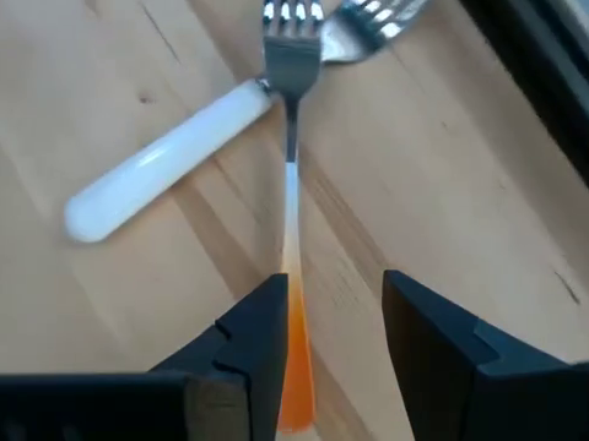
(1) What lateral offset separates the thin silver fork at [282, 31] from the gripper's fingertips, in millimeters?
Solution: 17 mm to the left
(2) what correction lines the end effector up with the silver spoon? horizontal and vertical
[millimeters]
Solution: 16 mm to the right / 74 mm up
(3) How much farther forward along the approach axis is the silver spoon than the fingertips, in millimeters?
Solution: 78 mm
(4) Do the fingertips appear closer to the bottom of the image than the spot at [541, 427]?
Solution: no
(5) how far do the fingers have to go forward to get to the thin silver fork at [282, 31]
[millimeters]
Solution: 66 mm
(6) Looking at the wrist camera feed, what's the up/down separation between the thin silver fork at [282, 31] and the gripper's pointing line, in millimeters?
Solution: 70 mm up
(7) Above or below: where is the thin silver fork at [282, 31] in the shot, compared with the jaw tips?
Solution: above
